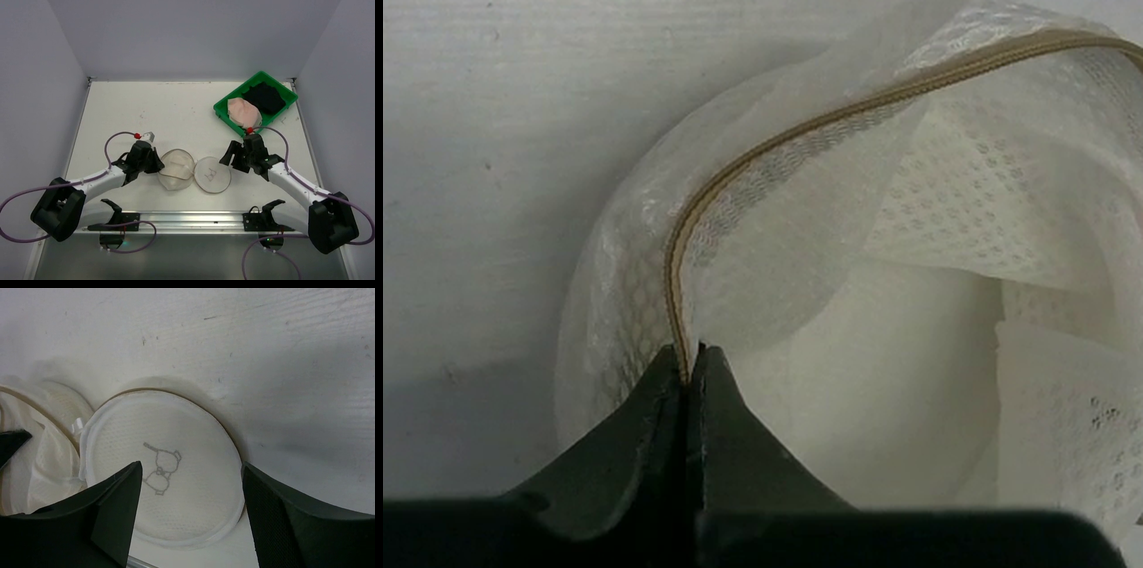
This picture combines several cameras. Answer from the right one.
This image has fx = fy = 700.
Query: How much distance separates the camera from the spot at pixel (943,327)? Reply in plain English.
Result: Its depth is about 21.4 cm.
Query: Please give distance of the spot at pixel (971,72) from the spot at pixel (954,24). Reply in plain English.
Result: 1.3 cm or so.
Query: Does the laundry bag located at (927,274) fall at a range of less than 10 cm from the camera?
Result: Nope.
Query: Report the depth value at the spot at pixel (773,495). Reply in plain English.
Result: It's 7.7 cm away.
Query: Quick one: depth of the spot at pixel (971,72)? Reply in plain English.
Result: Roughly 16.7 cm.
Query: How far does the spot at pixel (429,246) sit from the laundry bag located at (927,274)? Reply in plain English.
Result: The distance is about 13.4 cm.
